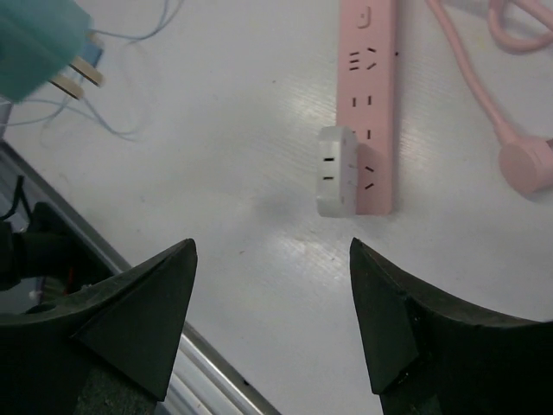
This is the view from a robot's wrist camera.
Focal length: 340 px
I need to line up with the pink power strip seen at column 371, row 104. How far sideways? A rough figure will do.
For the pink power strip seen at column 371, row 104: 0.08 metres right.
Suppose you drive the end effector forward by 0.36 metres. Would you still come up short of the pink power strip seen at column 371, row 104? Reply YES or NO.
NO
